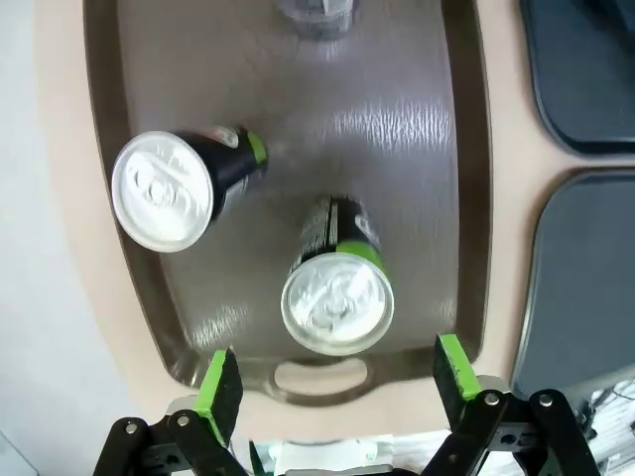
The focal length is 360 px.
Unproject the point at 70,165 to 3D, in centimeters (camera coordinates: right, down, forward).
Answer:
(-22.7, -8.2, 25.8)

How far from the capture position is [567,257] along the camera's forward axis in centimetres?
27.7

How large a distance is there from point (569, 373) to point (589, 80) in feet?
1.024

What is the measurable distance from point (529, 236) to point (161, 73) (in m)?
0.325

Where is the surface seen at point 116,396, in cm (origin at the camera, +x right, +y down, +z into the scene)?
(-25.8, 17.3, 36.9)

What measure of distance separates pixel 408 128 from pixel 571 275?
0.691ft

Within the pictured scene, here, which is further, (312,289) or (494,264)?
(494,264)

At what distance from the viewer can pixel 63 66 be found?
22.1 centimetres

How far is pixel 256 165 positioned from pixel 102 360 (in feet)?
1.004

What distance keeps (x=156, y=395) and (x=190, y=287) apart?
0.546ft

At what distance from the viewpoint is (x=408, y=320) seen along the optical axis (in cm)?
30.2

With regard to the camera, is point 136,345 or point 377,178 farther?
point 136,345

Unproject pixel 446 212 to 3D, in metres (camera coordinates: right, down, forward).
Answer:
(0.094, -0.034, 0.264)

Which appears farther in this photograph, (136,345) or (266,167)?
(136,345)

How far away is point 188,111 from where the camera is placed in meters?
0.239

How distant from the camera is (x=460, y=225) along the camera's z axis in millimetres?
267

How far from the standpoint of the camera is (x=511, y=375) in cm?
33.1

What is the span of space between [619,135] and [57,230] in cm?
53.6

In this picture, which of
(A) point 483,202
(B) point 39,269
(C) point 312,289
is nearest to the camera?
(C) point 312,289

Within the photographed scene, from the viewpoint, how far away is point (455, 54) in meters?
0.215

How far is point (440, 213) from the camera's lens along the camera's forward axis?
0.264 metres

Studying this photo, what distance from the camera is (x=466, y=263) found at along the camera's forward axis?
0.276 metres

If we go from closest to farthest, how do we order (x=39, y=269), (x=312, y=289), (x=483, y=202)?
(x=312, y=289) → (x=483, y=202) → (x=39, y=269)
